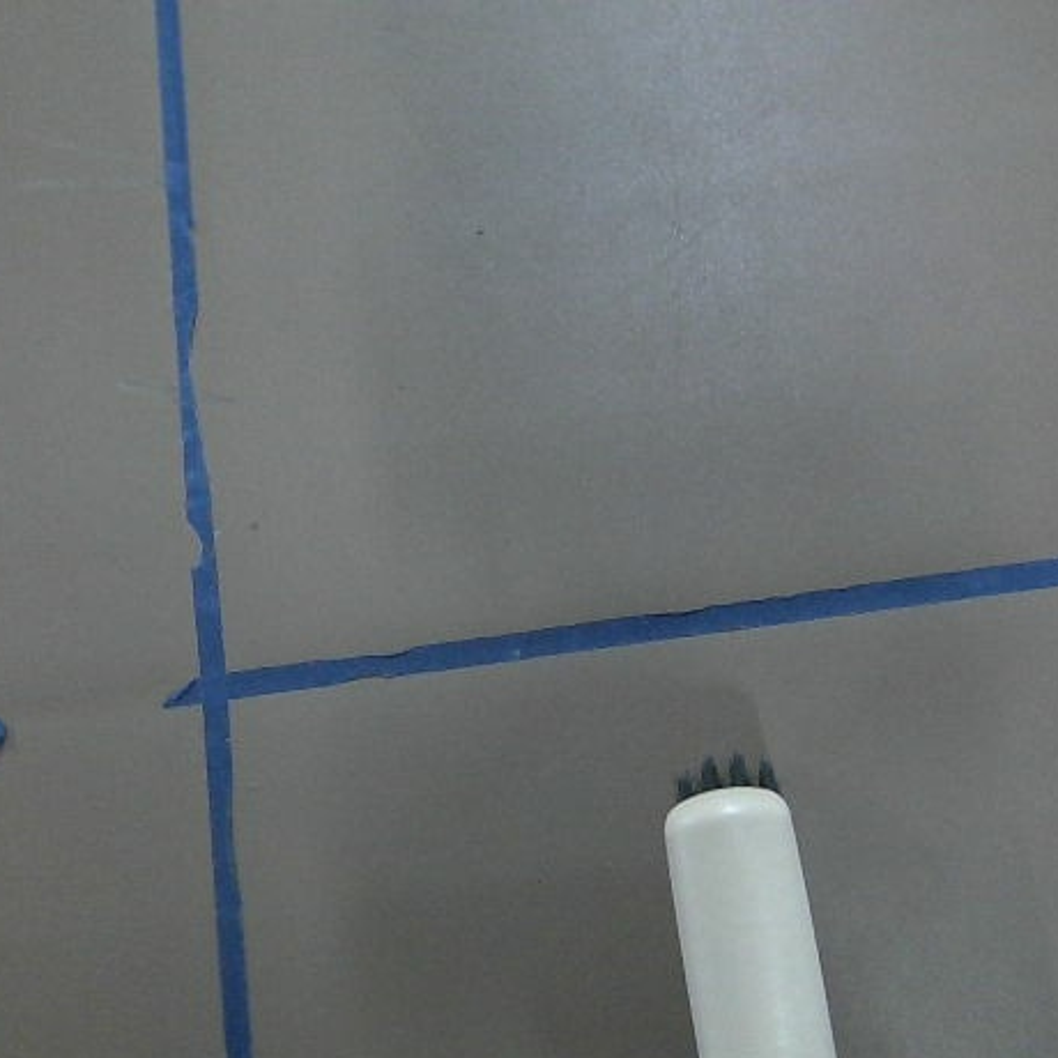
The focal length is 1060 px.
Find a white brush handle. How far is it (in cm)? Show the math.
Position in the image: (750, 960)
Edges: (685, 961), (812, 940)
Size in the image = √((812 - 685)² + (961 - 940)²) = 129 px
Actual size ≈ 3.8 cm
Depth = focal length · actual size / size in the image = 1060 · 3.8 / 129 = 31.2 cm
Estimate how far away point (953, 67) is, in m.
0.394
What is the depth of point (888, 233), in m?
0.389
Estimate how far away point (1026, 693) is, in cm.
36.8
